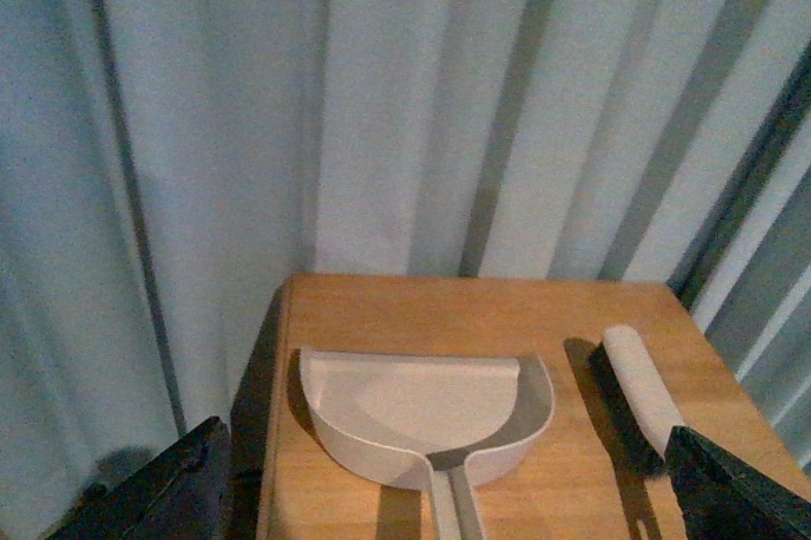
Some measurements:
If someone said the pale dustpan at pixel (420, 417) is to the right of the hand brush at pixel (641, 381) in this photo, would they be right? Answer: no
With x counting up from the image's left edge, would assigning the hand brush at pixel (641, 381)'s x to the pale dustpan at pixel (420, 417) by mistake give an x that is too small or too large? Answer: too large
